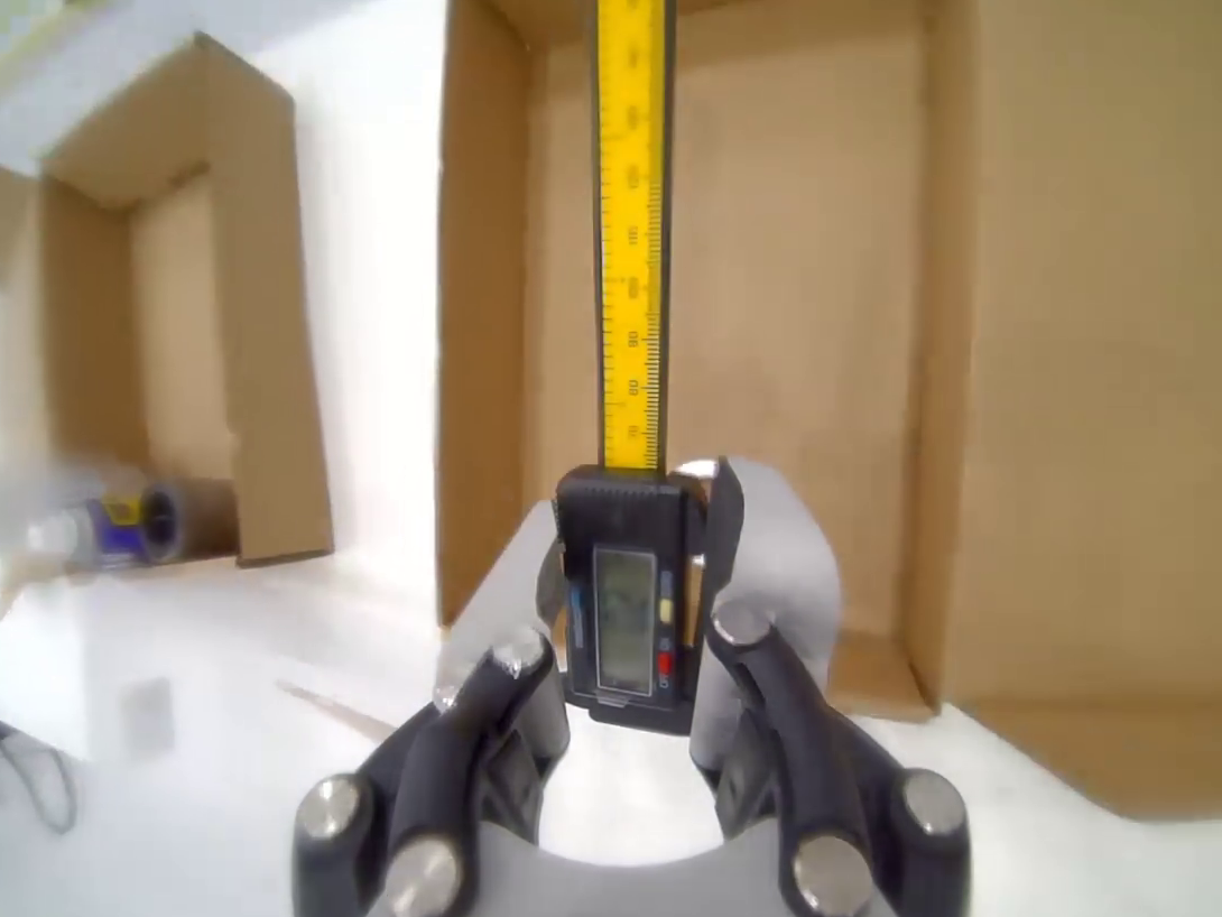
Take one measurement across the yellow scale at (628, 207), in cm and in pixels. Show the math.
True size ≈ 1.3 cm
Opposite edges: (598, 208), (664, 207)
Apparent size = √((664 - 598)² + (208 - 207)²) = 66 px
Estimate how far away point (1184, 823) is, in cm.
21.1
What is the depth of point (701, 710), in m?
0.091
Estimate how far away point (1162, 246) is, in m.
0.164
